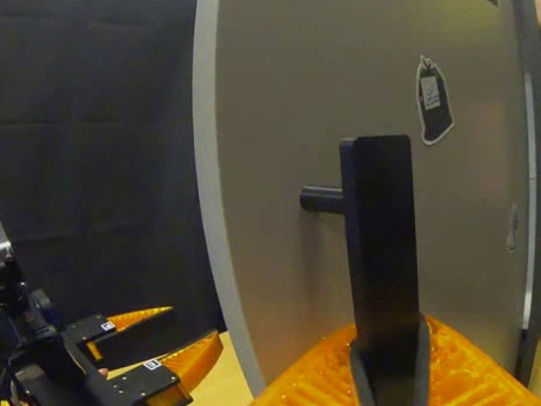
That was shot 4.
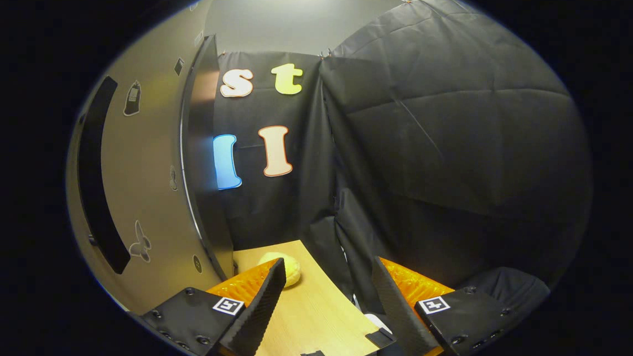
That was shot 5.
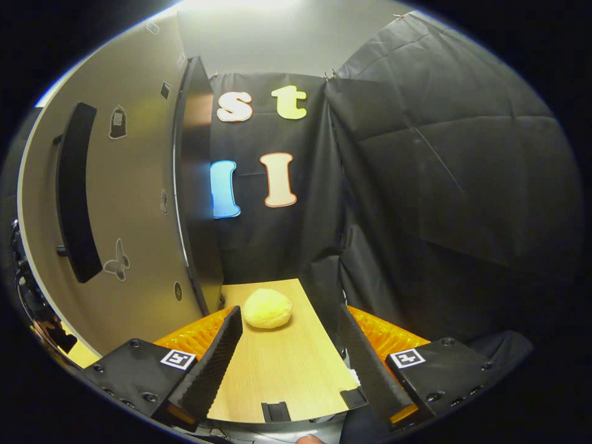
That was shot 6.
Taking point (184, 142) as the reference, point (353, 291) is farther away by 1.8 ft.
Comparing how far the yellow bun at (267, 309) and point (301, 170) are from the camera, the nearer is the yellow bun at (267, 309).
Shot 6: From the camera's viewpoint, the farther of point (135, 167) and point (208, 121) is point (208, 121).
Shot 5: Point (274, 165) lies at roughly 3.1 ft from the camera.
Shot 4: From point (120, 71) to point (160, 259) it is 2.3 ft.
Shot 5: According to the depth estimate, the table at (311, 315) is 1.2 ft from the camera.
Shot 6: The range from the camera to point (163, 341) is 0.2 ft.
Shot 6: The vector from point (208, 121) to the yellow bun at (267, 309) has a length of 2.4 ft.
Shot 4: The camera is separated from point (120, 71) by 3.6 ft.
